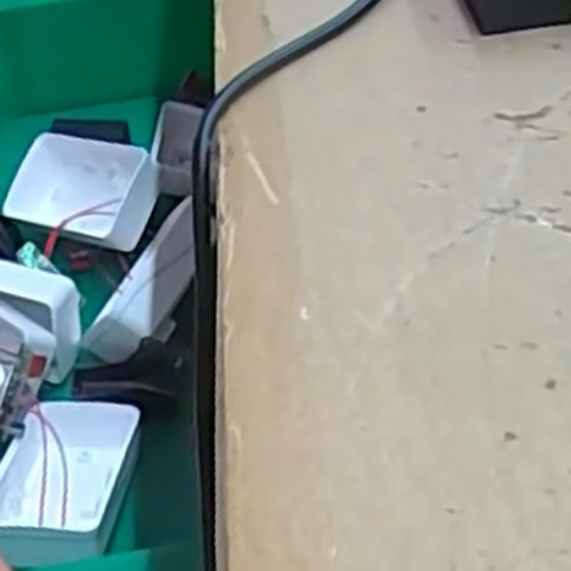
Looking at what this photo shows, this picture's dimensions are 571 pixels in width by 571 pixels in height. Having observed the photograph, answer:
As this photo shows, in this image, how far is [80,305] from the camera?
1.852 ft

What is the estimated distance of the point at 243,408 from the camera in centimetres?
22.0

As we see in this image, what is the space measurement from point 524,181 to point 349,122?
1.96 inches

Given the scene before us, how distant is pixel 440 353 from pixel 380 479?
0.034 m

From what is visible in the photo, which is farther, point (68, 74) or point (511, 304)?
point (68, 74)

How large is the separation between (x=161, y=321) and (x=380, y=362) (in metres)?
0.323

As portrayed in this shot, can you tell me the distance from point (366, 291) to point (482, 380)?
1.36 inches

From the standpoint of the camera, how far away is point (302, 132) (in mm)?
279

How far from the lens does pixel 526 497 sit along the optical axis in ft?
0.669

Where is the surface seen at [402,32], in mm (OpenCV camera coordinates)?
(35, -76, 308)

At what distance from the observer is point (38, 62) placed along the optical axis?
682 millimetres

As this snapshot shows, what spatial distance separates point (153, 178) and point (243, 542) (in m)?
0.408

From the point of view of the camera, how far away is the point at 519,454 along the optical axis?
0.691ft

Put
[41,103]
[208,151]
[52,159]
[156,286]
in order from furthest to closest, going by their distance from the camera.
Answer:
1. [41,103]
2. [52,159]
3. [156,286]
4. [208,151]

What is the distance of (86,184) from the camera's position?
626 millimetres

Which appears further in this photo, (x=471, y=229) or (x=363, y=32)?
(x=363, y=32)

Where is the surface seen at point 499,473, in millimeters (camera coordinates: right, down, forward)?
(42, 37, 208)

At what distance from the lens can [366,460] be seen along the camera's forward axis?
0.210 m

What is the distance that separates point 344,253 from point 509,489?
70 millimetres

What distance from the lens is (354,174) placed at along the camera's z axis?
26.5 centimetres

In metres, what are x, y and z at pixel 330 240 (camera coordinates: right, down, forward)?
(0.011, -0.011, 0.251)

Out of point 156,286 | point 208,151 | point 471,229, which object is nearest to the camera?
point 471,229

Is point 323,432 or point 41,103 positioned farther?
point 41,103
